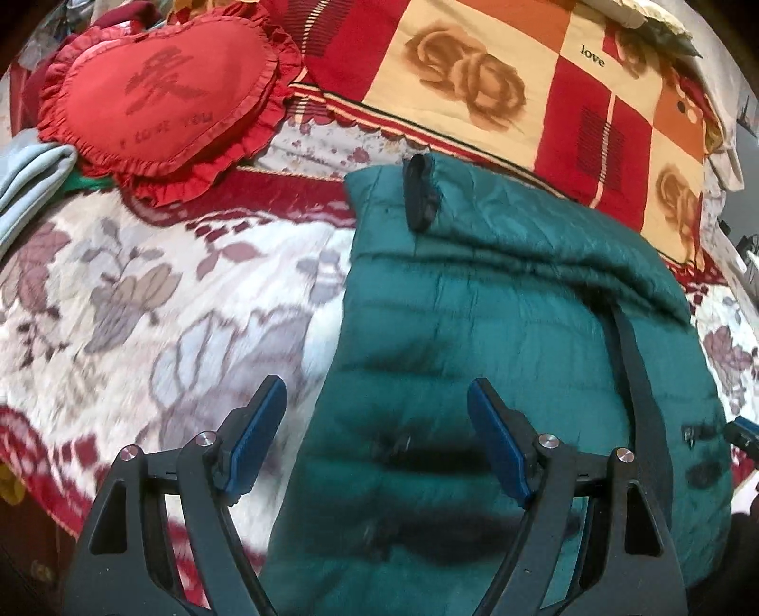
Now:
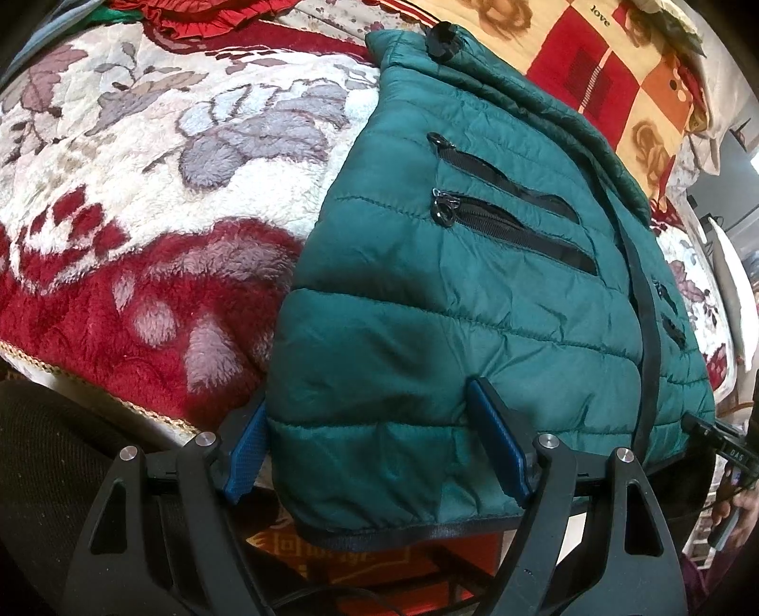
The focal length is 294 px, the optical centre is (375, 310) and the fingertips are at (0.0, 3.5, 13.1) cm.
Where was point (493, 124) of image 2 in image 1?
[490, 324]
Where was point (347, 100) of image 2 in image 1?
[307, 335]
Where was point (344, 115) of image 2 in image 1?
[301, 375]
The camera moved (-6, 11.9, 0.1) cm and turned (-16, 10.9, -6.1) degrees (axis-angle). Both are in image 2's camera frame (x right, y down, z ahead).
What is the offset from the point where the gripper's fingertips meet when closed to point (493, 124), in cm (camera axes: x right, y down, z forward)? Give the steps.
Same point in image 1: (490, 324)
Lens distortion: too large to triangulate
Depth by eye: about 17.8 cm
Right of the camera: about 9.0 cm
Down from the camera: about -14.3 cm
Offset = (right, down, depth) - fingertips = (9.0, -14.3, 17.8) - (0.0, 3.5, 13.1) = (9.0, -17.8, 4.7) cm
Between the fingers? no
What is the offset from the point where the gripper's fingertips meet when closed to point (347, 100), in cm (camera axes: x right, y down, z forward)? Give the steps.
Same point in image 1: (307, 335)
Lens distortion: too large to triangulate
Depth by eye: about 17.9 cm
Right of the camera: about -2.2 cm
Down from the camera: about -15.9 cm
Offset = (right, down, depth) - fingertips = (-2.2, -15.9, 17.9) - (0.0, 3.5, 13.1) = (-2.2, -19.4, 4.8) cm
Between the fingers? no
